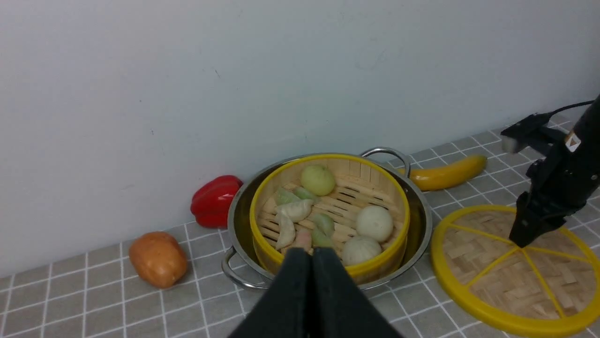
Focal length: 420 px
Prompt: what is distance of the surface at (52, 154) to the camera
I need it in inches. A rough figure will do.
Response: 21

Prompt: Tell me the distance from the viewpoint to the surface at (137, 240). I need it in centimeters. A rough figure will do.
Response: 57

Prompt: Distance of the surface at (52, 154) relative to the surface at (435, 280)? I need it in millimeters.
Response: 515

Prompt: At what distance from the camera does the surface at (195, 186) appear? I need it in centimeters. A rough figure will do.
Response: 65

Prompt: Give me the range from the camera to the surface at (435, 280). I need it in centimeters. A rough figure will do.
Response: 56

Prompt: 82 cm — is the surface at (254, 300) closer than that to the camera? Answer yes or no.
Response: yes

